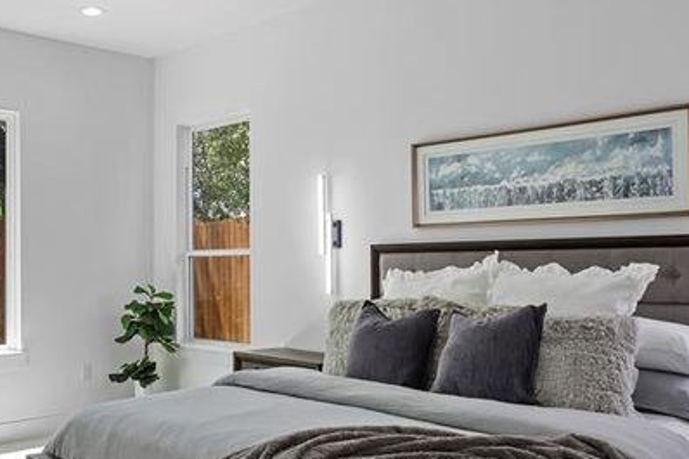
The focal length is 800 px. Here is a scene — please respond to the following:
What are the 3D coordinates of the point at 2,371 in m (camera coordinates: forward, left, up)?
(5.02, 2.29, -0.95)

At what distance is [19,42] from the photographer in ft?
17.2

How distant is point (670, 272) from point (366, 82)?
1986mm

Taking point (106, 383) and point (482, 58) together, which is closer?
point (482, 58)

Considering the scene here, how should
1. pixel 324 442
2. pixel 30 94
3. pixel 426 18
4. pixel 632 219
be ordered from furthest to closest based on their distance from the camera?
1. pixel 30 94
2. pixel 426 18
3. pixel 632 219
4. pixel 324 442

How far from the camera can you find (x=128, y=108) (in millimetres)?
5909

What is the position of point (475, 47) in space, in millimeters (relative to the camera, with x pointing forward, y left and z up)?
(4266, -639, 924)

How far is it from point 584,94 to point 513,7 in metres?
0.59

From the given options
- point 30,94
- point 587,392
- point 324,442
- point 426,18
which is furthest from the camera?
point 30,94

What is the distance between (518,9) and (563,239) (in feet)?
3.79

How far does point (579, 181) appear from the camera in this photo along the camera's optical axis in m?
3.88

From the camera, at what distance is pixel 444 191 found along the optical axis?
4340 mm

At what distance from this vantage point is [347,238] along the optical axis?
478cm

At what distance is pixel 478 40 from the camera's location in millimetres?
4250

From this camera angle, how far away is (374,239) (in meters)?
4.65

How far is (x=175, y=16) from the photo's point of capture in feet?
16.6

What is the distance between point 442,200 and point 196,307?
2.35 meters

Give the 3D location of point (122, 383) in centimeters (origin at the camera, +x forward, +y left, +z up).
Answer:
(571, 166, -115)

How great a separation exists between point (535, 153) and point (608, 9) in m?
0.69

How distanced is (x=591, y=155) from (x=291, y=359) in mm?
1831

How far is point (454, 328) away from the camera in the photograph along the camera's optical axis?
127 inches

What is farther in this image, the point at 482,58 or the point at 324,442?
the point at 482,58
